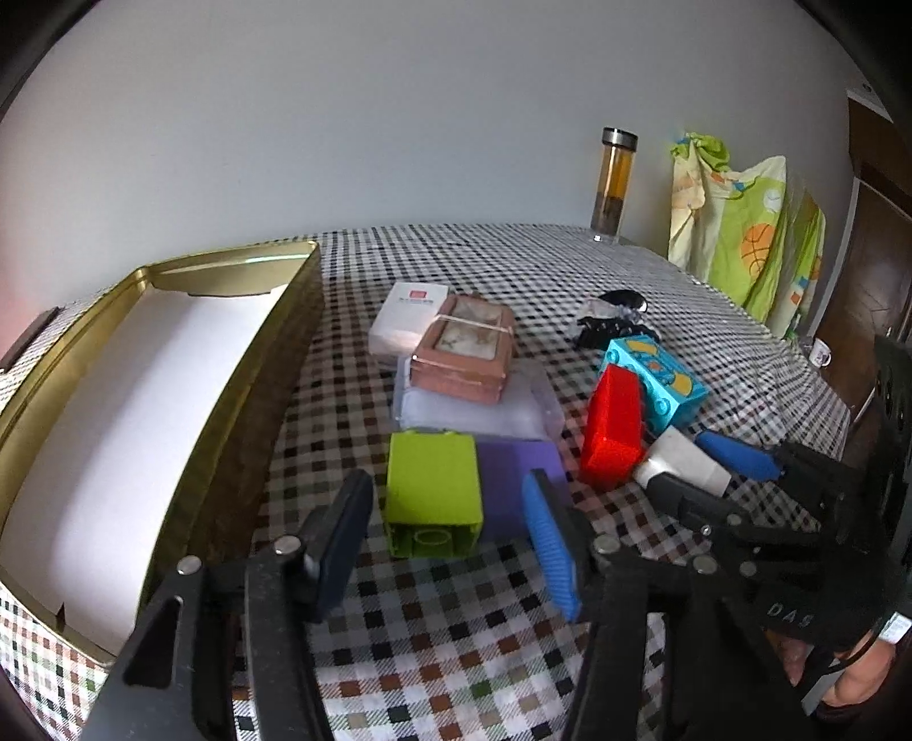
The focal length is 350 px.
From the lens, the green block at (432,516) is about 10.3 cm away.
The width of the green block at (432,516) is 3.0 cm.
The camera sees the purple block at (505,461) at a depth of 13.5 cm.
